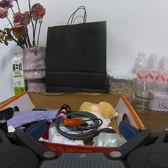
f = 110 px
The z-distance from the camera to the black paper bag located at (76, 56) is 43 cm.
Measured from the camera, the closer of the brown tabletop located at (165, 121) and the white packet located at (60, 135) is the white packet.
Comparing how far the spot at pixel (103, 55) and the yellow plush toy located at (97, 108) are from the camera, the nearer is the yellow plush toy located at (97, 108).
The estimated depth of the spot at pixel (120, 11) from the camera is 45 cm.
